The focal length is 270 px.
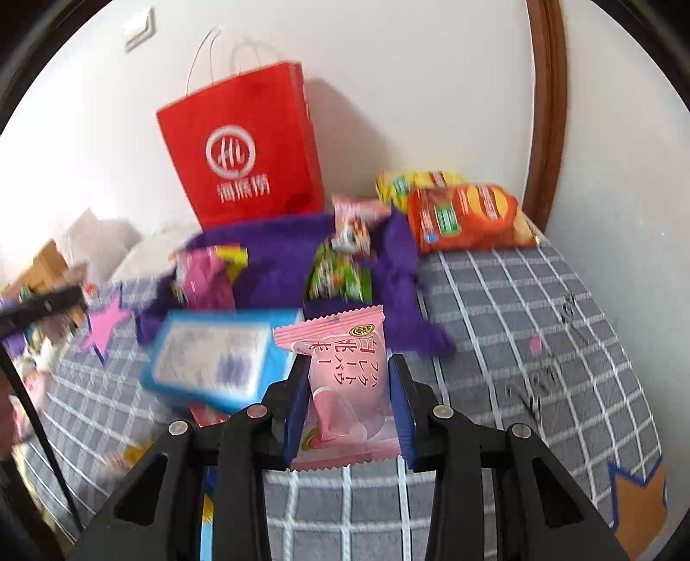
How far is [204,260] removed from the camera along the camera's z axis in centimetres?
28.1

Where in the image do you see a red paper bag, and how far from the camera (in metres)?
[242, 151], 0.328 metres

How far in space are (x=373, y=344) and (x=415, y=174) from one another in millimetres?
378

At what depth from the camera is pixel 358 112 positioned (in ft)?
1.298

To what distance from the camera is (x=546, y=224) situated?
482mm

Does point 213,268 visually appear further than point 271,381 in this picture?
Yes

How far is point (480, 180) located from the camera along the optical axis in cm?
48.5

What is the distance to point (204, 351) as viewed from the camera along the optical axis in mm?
197

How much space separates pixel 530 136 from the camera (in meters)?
0.399

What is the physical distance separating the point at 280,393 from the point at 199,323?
0.574ft

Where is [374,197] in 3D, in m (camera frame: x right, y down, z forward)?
(0.047, -0.191, 0.506)

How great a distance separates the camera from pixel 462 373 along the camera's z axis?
0.217 m

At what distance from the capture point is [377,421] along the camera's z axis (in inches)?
3.96

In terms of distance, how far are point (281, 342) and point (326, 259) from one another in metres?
0.165

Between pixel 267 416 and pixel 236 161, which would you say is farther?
pixel 236 161

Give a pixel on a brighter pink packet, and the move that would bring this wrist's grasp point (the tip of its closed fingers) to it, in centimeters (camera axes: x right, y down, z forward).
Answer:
[345, 388], offset (-0.3, 0.3, -2.4)

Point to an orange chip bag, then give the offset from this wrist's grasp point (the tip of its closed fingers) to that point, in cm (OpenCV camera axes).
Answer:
(466, 218), offset (15.5, -13.8, 19.5)

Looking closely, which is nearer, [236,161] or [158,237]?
[236,161]

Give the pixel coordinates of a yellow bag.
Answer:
[413,181]

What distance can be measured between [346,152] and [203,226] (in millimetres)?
300

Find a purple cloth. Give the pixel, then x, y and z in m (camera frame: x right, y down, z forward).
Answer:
(284, 255), at (-0.095, -0.054, 0.371)

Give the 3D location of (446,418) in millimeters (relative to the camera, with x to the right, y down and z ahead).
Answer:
(31, 40, 74)

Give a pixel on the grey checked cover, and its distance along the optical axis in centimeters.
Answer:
[517,345], 22.7 centimeters
